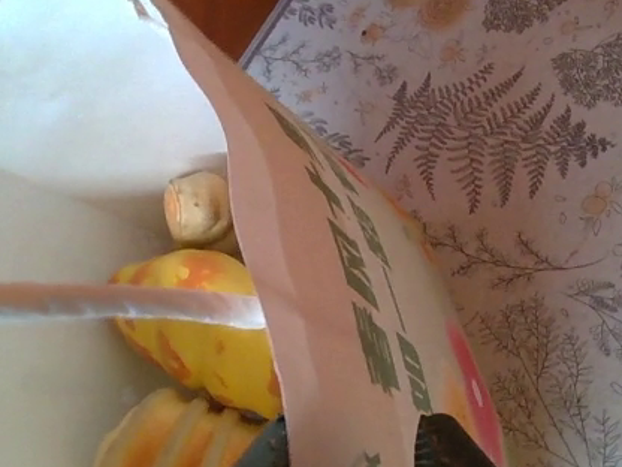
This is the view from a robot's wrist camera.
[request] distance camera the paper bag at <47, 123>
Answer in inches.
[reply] Approximately 8.8 in.
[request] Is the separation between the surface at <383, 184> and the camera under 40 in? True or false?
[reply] True
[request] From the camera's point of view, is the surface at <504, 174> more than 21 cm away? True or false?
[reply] True
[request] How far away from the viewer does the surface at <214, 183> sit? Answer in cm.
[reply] It's about 25.3 cm away.
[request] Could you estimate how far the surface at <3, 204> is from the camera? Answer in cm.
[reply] Roughly 24.1 cm from the viewpoint.
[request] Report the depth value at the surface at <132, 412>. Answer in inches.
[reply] 9.2 in from the camera.
